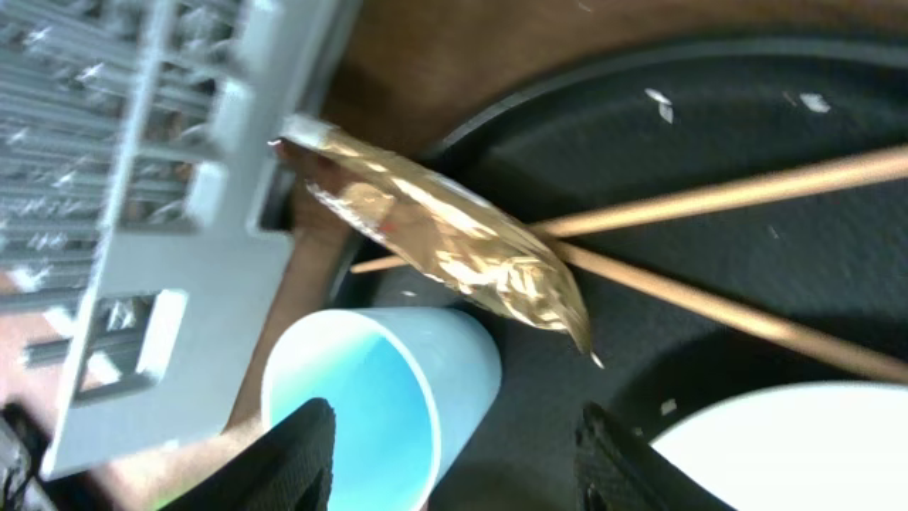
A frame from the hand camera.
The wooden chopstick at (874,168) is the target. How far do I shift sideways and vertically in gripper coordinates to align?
Right by 14.2 centimeters, up by 3.4 centimeters

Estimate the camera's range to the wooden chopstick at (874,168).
About 15.3 centimeters

